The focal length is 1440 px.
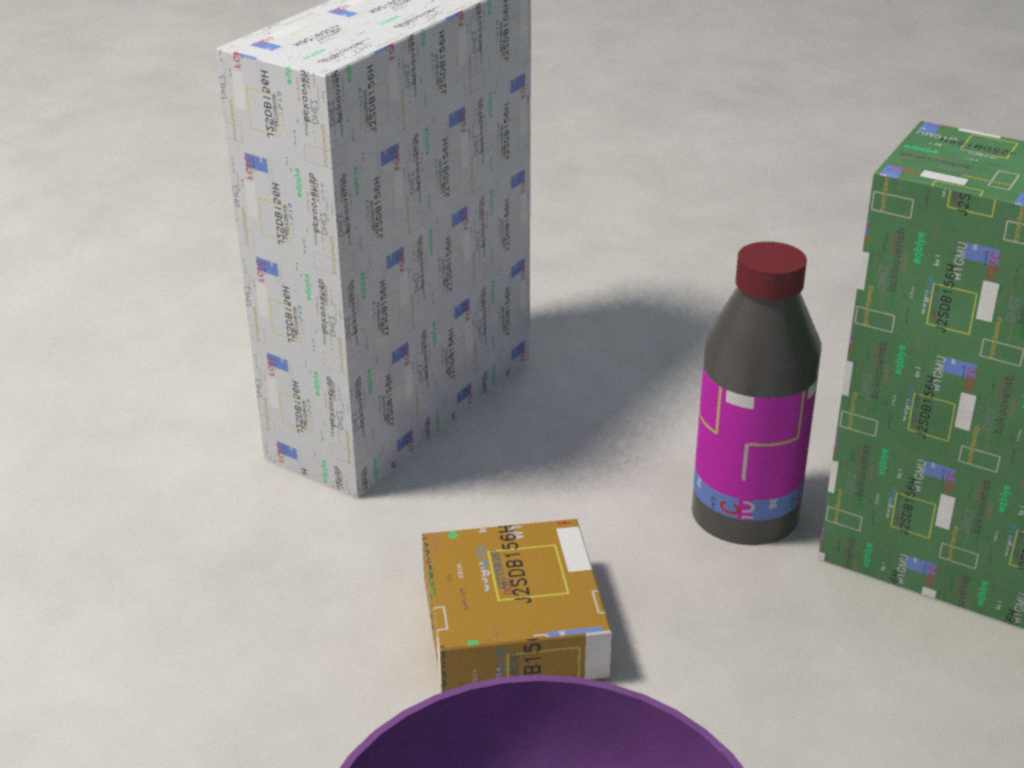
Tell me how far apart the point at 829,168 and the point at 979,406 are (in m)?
0.482

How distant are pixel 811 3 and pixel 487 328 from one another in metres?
0.732

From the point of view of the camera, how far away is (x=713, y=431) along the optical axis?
26.08 inches

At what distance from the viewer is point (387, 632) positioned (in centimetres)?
63.5

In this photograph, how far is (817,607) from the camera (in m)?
0.648

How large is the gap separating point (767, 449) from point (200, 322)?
372 millimetres

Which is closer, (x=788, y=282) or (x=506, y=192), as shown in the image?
(x=788, y=282)

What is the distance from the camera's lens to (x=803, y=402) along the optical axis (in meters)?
0.648

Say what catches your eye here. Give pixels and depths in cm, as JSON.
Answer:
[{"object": "bottle", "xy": [757, 401], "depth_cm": 64.1}]

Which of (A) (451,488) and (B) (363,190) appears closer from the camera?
(B) (363,190)

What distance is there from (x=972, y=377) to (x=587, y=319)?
12.27 inches

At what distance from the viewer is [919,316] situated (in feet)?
1.930

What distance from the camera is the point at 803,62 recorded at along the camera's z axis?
1226 millimetres

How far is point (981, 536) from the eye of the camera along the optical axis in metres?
0.623

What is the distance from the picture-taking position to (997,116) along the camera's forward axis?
1.125m

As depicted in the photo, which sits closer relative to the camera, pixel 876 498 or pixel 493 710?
pixel 493 710

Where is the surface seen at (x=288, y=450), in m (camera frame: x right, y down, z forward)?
(-0.113, 0.034, 0.729)

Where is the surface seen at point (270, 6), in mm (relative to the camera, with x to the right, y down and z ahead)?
(-227, -354, 1355)
